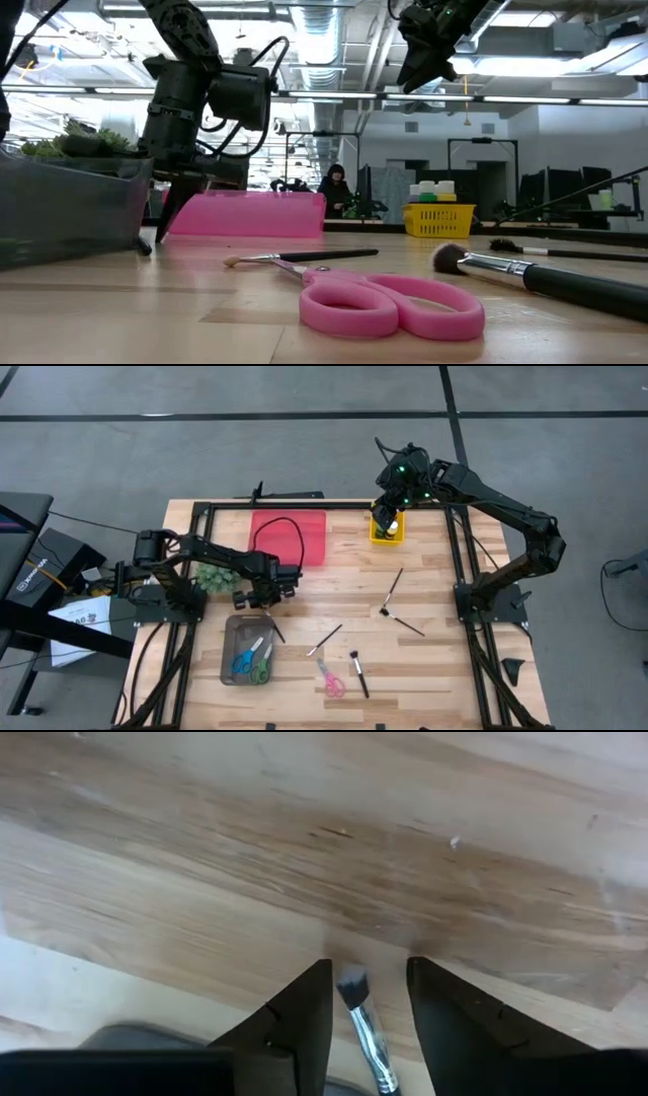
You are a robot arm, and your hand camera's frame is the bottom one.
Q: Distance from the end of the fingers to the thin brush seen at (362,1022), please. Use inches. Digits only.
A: 0.6
